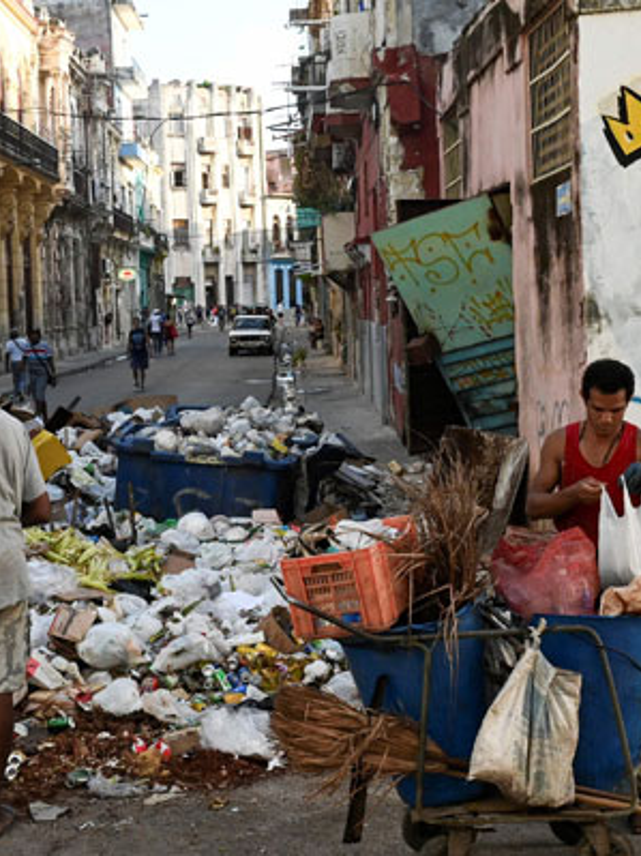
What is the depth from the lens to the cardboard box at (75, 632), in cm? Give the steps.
Edge pixels: (52, 621), (97, 621)
True size across the line of sight ≈ 22.5 cm
Apparent size = 97 - 52 = 45 px
Focal length ≈ 1360 px
Depth = focal length · true size / apparent size = 1360 · 22.5 / 45 = 680.0 cm
